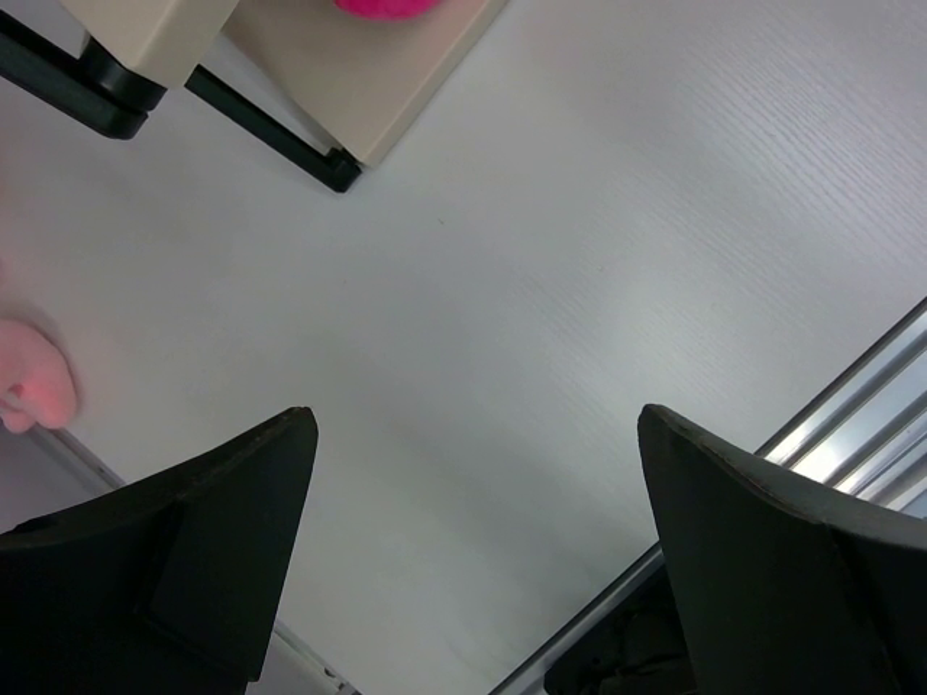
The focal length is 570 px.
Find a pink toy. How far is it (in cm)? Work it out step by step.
Position in the image: (36, 387)
Edges: (38, 332), (38, 422)
Span in the image = 422 - 332 = 90 px
Actual span ≈ 7.2 cm
Depth = focal length · actual span / span in the image = 570 · 7.2 / 90 = 45.6 cm
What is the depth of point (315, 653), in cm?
48.9
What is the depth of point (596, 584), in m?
0.43
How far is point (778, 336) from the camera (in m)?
0.38
